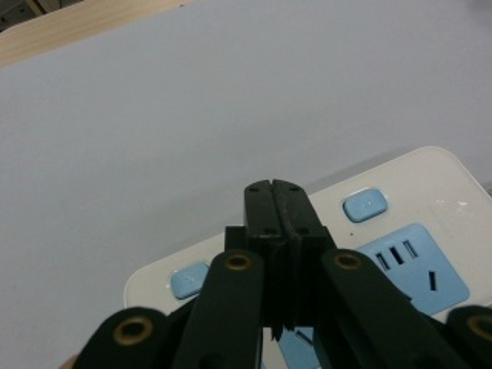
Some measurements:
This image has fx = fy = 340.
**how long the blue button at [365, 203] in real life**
1.9 cm.

